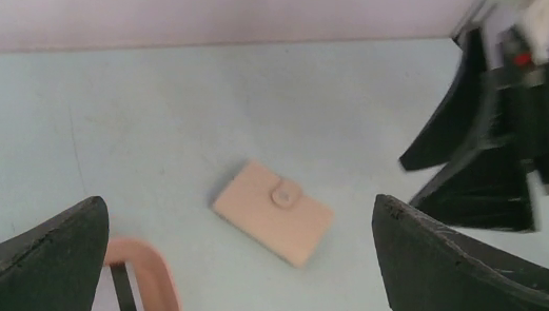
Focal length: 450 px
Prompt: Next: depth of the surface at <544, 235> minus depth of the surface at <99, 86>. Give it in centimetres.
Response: 7.8

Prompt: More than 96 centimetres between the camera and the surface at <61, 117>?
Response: no

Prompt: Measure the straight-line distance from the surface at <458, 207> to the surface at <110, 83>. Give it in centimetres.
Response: 39.6

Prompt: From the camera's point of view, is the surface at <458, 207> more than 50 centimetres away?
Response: no

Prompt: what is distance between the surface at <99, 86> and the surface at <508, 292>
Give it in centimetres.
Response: 50.2

